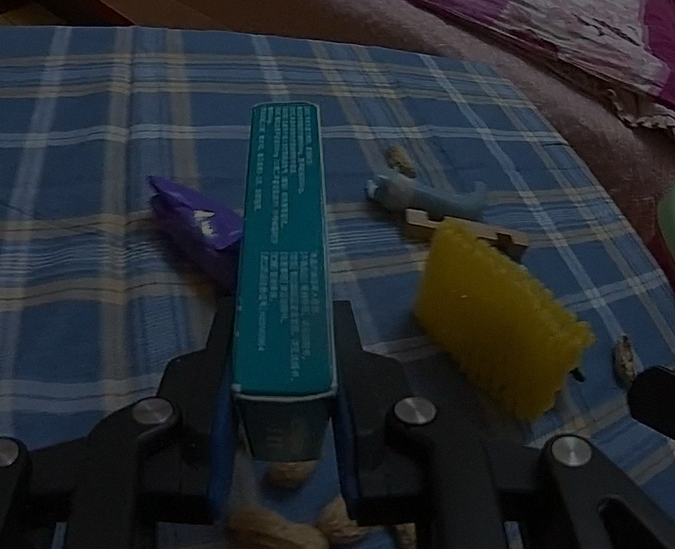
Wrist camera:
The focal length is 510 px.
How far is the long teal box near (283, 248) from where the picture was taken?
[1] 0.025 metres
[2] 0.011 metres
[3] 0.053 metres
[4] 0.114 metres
[4] 0.114 metres
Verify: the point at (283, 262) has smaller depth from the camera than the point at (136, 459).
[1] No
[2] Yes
[1] No
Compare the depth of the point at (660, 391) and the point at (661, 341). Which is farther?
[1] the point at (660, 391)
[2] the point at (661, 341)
[2] the point at (661, 341)
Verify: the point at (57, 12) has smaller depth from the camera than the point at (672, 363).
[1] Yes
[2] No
[2] No
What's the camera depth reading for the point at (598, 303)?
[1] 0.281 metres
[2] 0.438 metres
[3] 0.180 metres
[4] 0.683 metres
[1] 0.281 metres
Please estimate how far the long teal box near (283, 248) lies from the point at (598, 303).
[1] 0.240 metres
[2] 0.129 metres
[1] 0.240 metres
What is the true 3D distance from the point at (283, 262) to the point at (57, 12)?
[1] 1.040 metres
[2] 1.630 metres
[2] 1.630 metres
